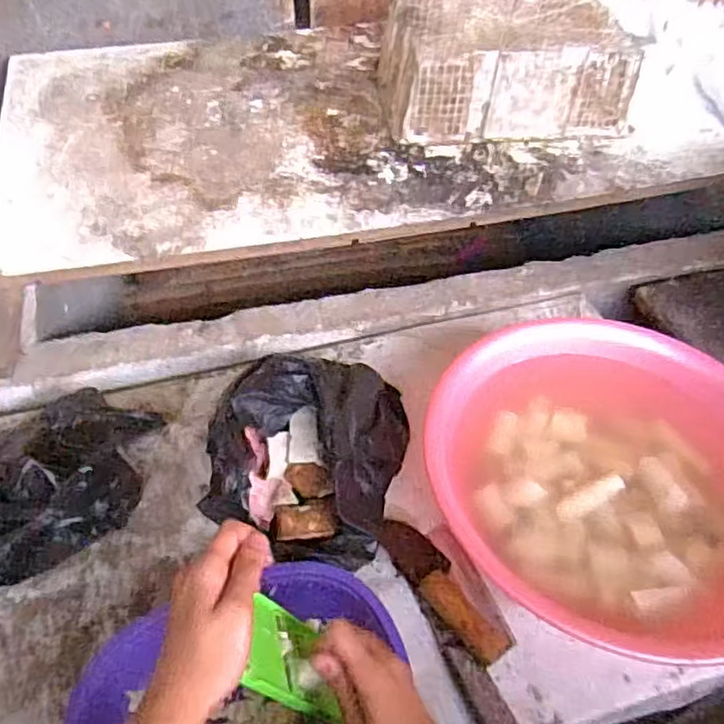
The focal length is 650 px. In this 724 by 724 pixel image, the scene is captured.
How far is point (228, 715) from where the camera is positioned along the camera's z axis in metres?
0.615

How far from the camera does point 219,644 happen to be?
0.405 metres

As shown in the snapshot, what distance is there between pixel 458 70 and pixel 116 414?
0.832m

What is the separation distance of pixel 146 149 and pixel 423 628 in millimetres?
954

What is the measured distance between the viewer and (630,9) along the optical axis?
1574mm

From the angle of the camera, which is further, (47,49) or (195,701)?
(47,49)

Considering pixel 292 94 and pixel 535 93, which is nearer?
pixel 535 93

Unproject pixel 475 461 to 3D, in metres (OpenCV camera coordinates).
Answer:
(0.136, 0.120, 0.787)

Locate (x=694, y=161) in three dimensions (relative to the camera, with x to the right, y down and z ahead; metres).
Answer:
(0.611, -0.369, 1.222)

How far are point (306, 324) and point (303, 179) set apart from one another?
327 millimetres

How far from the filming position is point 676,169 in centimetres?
120.2

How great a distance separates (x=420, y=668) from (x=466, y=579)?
0.346 feet

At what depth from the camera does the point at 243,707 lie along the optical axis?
622 mm

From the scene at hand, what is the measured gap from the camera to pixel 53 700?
2.084 feet

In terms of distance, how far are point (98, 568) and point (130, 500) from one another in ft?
0.267

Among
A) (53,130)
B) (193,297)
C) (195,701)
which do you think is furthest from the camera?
(193,297)

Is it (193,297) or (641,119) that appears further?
(193,297)

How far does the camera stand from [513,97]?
1204mm

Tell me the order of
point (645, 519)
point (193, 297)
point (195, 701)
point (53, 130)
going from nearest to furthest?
point (195, 701)
point (645, 519)
point (53, 130)
point (193, 297)

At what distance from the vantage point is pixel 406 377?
3.001ft

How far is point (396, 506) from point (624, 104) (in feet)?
3.043

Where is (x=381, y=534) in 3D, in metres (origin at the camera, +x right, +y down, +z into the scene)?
(0.022, 0.200, 0.749)

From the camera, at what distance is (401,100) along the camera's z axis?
123.1 centimetres
